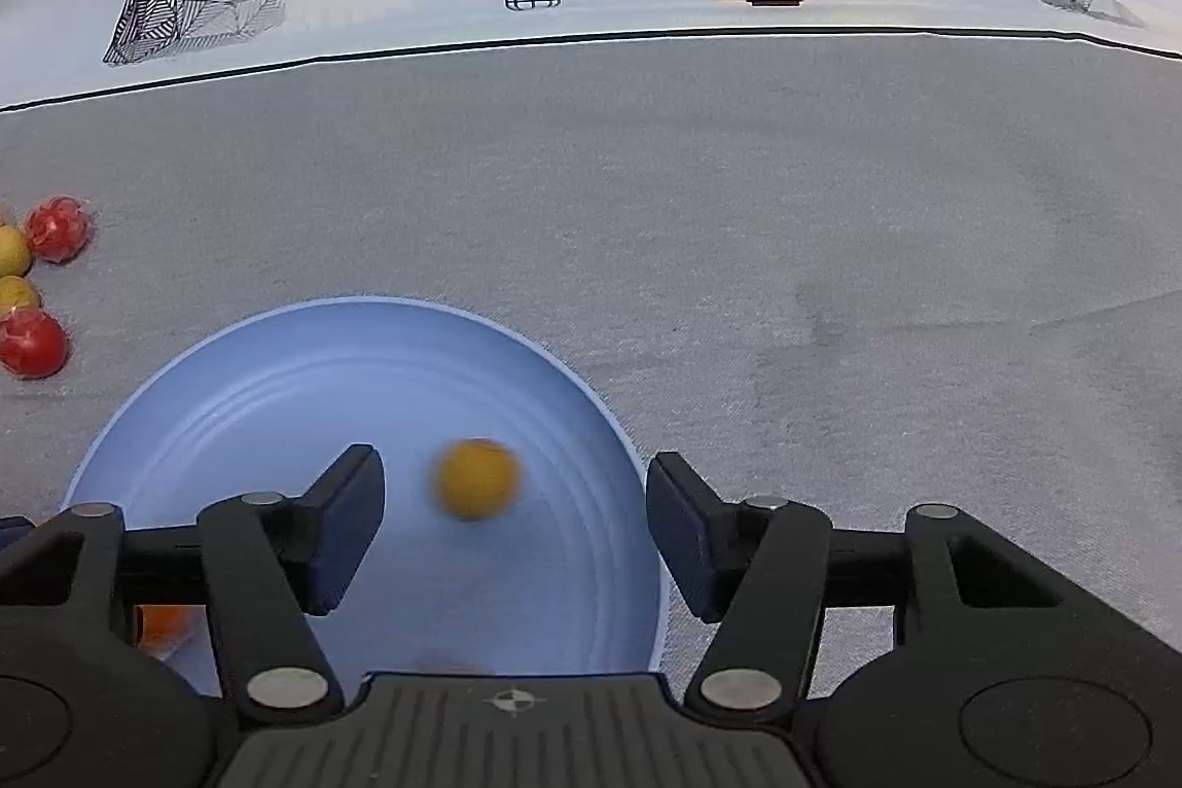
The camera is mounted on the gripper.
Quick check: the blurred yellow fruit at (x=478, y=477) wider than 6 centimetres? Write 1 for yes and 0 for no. 0
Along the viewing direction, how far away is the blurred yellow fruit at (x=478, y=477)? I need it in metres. Roughly 0.238 metres from the viewpoint.
